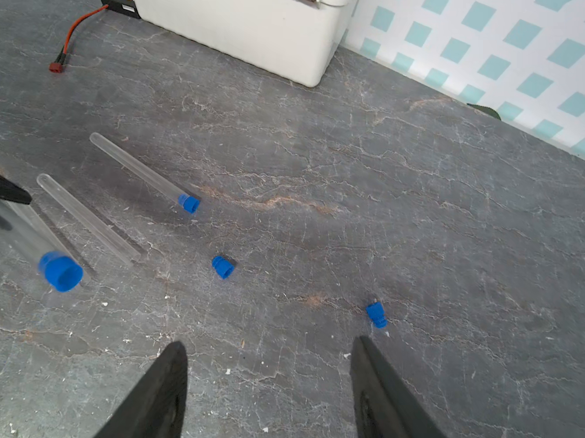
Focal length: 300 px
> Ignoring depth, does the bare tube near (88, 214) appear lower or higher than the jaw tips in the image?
higher
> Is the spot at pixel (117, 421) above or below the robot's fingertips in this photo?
below
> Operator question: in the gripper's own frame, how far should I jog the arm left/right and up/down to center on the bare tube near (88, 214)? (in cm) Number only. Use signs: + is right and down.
[-20, 7]
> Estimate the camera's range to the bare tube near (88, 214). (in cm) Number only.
32
